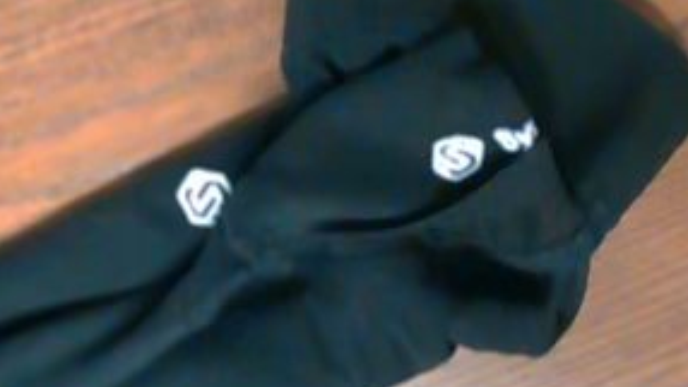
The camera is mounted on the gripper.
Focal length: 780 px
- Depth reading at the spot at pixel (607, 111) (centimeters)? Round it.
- It's roughly 32 cm from the lens.
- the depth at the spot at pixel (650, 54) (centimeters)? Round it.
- Looks like 32 cm.
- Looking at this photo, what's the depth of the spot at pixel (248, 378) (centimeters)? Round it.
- Depth: 31 cm.
